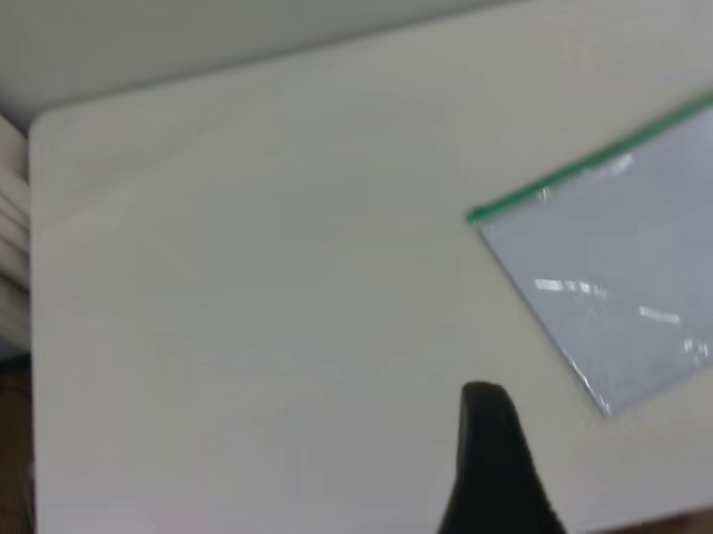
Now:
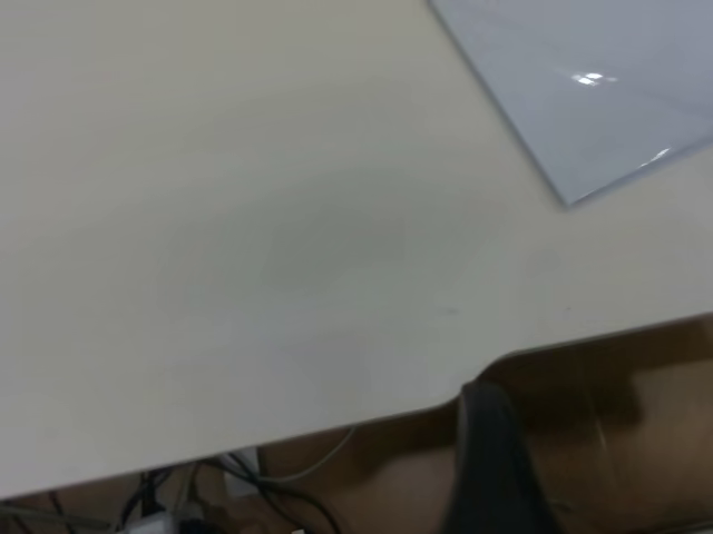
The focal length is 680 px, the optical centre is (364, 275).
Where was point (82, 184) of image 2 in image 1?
[219, 411]
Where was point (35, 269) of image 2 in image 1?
[186, 485]
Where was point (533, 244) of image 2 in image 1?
[580, 454]
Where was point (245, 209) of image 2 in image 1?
[346, 428]
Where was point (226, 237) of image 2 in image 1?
[333, 453]
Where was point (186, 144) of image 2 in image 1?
[297, 373]
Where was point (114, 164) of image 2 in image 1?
[242, 393]
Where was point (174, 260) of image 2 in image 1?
[293, 474]
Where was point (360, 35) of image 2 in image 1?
[428, 275]
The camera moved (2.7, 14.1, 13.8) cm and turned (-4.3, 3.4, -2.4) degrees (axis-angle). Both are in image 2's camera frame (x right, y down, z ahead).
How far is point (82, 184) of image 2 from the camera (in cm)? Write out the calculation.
Match in image 1: (219, 411)
Lens distortion: small
Without the rotation = (219, 411) rotated by (4.3, -3.4, 2.4) degrees = (174, 353)
Shift in y = 353 - 184 = 169 px
Pixels from centre = 353 - 275 = 78 px
Depth = (focal length * move down - pixels from centre * move ahead) / shift = (680 * 14.1 - 78 * 13.8) / 169 = (9588 - 1076.4) / 169 = 8511.6 / 169 = 50.4 cm
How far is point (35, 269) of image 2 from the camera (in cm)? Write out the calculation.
Match in image 1: (186, 485)
Lens distortion: small
Without the rotation = (186, 485) rotated by (4.3, -3.4, 2.4) degrees = (139, 425)
Shift in y = 425 - 269 = 156 px
Pixels from centre = 425 - 275 = 150 px
Depth = (focal length * move down - pixels from centre * move ahead) / shift = (680 * 14.1 - 150 * 13.8) / 156 = (9588 - 2070) / 156 = 7518 / 156 = 48.2 cm
